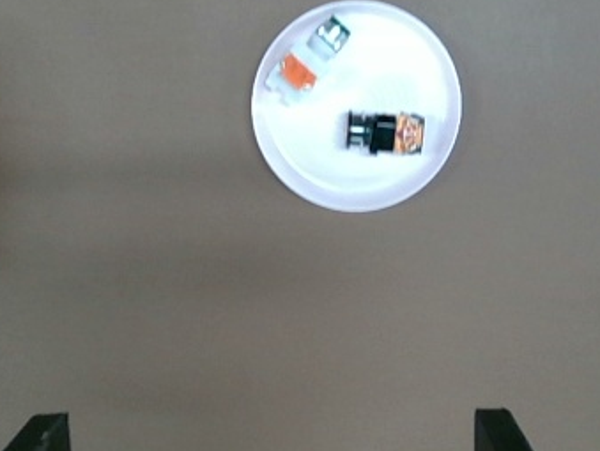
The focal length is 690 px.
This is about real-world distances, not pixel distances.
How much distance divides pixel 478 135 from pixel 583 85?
0.336 feet

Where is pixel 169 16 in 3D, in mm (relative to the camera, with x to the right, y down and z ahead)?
(-118, -188, 606)

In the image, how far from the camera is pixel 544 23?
23.17 inches

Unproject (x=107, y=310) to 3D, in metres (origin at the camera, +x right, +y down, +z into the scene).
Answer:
(-0.184, 0.080, 0.668)

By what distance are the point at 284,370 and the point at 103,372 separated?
0.577 feet

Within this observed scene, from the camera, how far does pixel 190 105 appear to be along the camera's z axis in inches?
24.49

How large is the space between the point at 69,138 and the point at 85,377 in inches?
9.19

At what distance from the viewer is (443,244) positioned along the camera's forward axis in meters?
0.636

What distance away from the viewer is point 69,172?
2.105ft

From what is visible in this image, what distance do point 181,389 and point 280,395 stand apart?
9.6cm

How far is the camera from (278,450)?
68.8 centimetres

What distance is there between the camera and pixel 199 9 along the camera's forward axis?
0.603m

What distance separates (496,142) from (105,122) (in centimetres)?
35.8

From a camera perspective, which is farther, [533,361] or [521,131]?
[533,361]

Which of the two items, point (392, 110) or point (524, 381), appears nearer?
point (392, 110)

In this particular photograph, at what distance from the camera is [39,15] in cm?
61.2

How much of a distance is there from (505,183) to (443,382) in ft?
0.657

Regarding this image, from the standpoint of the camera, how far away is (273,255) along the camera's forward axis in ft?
2.124

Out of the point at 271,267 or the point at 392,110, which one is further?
the point at 271,267

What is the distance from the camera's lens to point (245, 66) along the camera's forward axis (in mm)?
612

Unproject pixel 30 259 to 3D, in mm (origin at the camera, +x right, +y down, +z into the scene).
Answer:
(-256, 31, 661)
